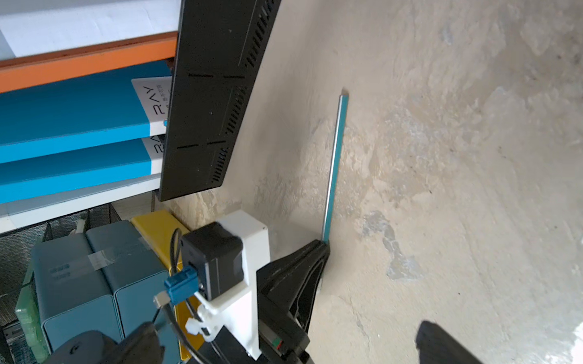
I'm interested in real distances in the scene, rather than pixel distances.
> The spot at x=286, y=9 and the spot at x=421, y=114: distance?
Roughly 0.155 m.
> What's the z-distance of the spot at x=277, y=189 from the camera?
Roughly 0.310 m.
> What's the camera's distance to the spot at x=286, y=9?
Roughly 0.250 m.
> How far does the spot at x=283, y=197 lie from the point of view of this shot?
Roughly 0.306 m.
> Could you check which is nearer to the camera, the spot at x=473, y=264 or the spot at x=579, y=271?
The spot at x=579, y=271.
